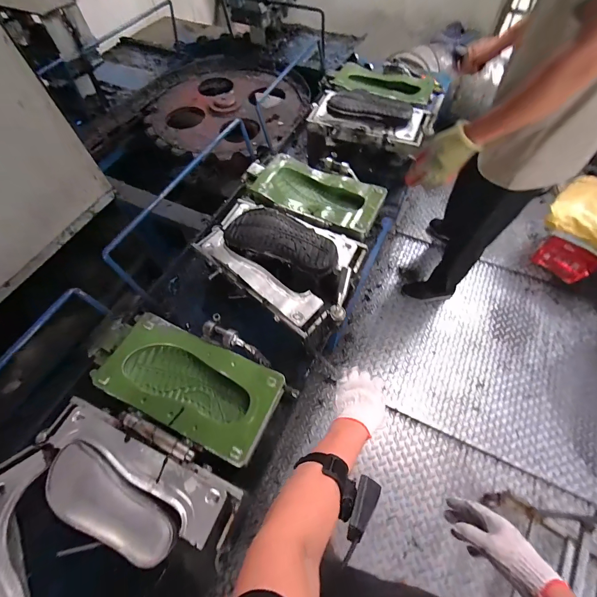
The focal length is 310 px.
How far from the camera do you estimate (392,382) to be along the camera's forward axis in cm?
134.0

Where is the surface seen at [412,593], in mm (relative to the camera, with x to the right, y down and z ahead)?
(163, 423, 444)

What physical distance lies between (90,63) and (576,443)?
233.0 cm

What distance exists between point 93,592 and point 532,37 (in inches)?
59.48

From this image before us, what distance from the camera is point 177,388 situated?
2.047ft

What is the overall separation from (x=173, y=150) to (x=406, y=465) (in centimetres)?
150.2

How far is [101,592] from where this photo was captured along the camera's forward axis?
557 mm

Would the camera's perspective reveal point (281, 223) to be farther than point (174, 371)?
Yes

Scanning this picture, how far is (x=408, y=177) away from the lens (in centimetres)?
86.7

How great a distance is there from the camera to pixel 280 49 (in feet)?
5.001

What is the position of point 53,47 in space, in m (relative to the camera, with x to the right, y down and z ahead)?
(-0.873, -0.891, 1.102)

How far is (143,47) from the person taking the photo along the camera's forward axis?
1.529m

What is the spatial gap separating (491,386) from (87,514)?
1.414 metres

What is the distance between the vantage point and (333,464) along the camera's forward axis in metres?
0.399

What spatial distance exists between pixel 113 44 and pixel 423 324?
210.9 centimetres

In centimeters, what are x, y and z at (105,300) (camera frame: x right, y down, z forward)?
(-77.4, 0.7, 124.1)

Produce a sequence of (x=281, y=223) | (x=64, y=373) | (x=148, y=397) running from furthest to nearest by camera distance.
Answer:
(x=64, y=373) > (x=281, y=223) > (x=148, y=397)

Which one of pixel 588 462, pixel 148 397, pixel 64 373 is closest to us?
pixel 148 397

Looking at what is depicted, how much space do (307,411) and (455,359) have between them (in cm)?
98.7

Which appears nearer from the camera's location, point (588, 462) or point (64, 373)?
point (588, 462)

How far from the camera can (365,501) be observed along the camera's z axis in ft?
1.282

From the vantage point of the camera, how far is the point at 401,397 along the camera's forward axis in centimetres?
130.9

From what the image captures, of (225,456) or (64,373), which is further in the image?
(64,373)
